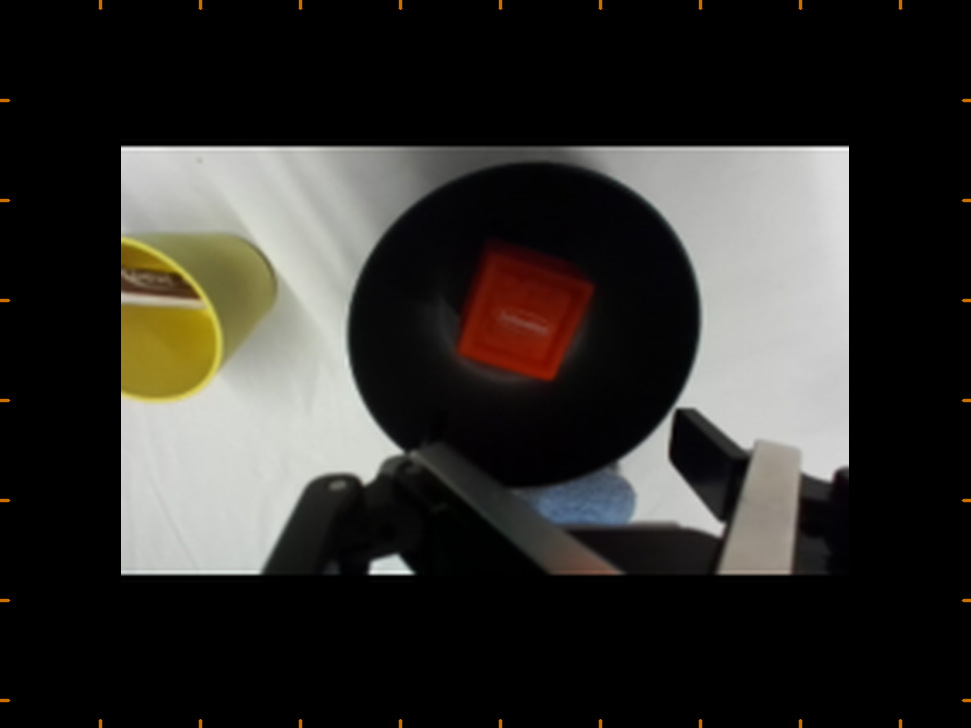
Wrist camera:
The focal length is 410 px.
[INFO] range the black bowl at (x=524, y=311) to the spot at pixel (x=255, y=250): 0.17m.
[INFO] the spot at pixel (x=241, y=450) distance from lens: 0.31m.
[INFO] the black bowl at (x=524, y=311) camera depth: 0.22m.
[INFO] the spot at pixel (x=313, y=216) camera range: 0.24m.
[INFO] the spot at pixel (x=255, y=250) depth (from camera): 0.25m.
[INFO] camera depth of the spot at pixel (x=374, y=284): 0.20m.
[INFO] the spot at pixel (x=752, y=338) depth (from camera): 0.27m.
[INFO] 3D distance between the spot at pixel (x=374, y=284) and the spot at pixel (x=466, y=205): 0.06m.
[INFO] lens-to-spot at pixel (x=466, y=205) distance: 0.20m.
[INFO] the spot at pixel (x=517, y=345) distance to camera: 0.23m.
